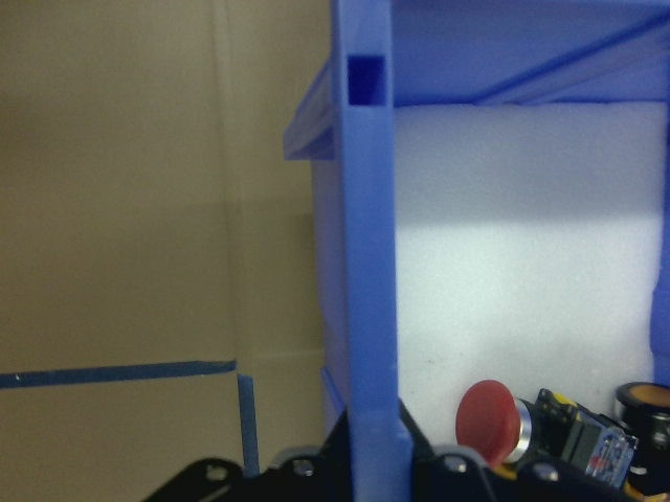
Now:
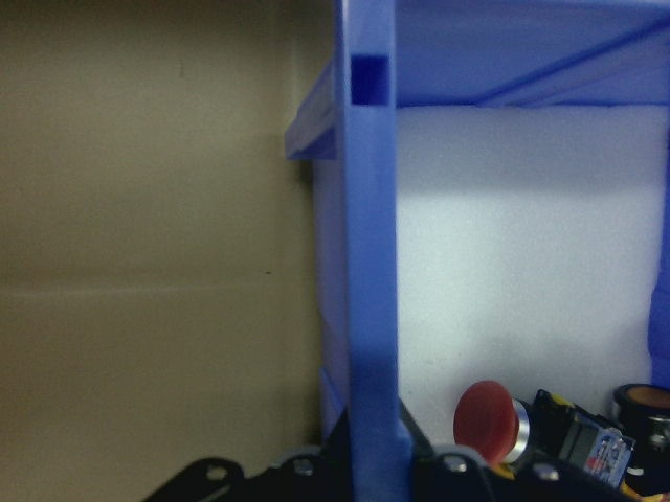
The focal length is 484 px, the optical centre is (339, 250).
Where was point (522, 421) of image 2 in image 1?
moved
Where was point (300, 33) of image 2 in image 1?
out of view
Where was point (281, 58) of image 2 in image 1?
out of view
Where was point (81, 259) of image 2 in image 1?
out of view
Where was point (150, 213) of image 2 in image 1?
out of view
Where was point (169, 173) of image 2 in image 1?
out of view
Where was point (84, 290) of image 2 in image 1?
out of view
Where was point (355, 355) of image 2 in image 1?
moved
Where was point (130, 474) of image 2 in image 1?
[87, 149]
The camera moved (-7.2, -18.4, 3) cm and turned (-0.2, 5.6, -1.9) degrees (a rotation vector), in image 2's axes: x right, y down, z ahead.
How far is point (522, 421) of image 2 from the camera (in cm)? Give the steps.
In image 1: it moved, so can't triangulate
Estimated depth ≈ 24.7 cm
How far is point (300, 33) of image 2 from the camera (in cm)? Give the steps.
In image 1: out of view, so can't triangulate
Estimated depth ≈ 24.6 cm
